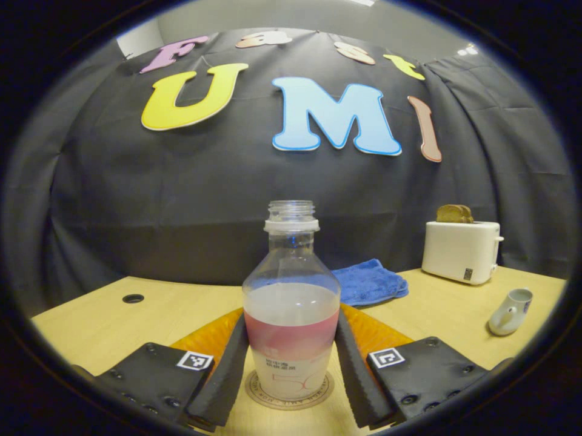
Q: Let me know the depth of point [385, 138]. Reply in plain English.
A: 48.2 cm or so.
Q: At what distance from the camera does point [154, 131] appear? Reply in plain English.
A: Close to 39.5 cm.
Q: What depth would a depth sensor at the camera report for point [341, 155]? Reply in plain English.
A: 46.4 cm.
